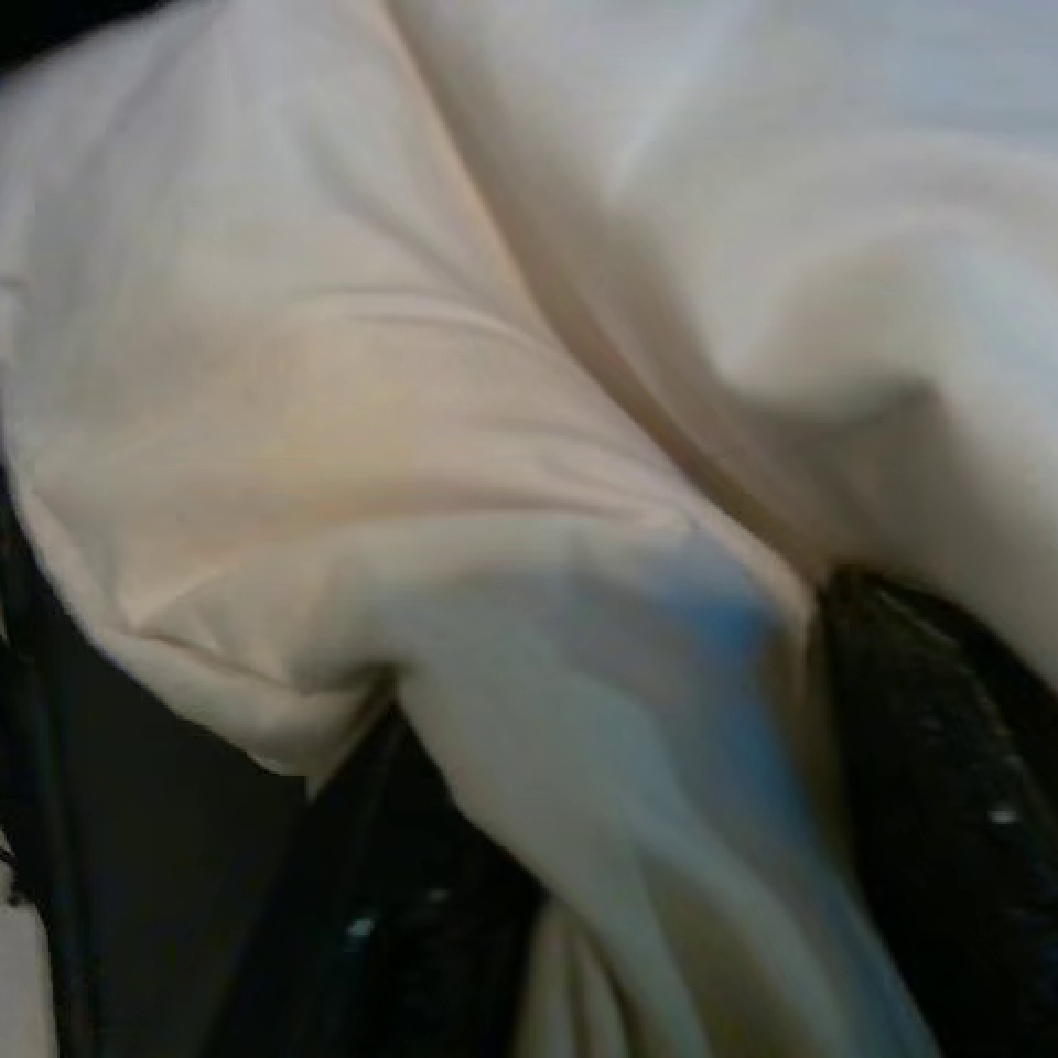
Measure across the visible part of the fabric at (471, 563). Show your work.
Real size: about 5.2 cm
Edge pixels: (230, 739), (647, 436)
Apparent size = sqrt((647 - 230)^2 + (739 - 436)^2) = 515 px
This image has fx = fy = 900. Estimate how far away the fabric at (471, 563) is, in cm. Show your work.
Depth = focal length * real size / apparent size = 900 * 5.2 / 515 = 9.1 cm
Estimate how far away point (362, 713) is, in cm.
7.3
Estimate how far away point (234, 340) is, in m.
0.096
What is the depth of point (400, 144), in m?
0.114
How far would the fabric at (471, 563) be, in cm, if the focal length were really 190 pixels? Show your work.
Depth = focal length * real size / apparent size = 190 * 5.2 / 515 = 1.9 cm
